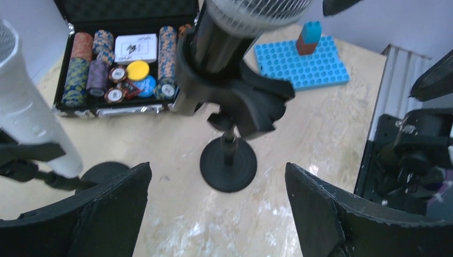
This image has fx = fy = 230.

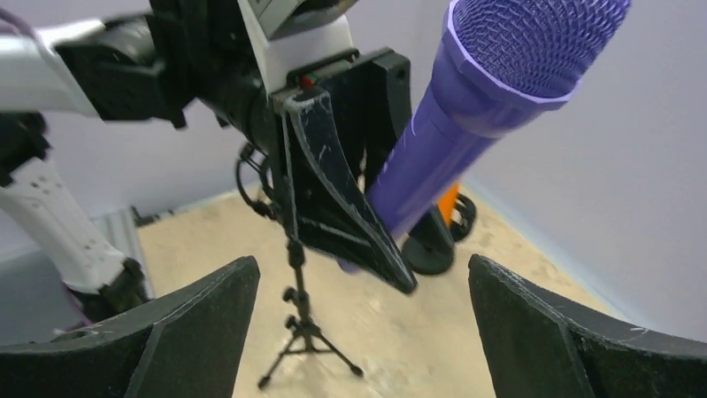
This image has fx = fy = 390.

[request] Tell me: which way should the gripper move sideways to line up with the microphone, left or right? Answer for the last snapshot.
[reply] right
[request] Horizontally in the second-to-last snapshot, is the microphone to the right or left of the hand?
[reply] left
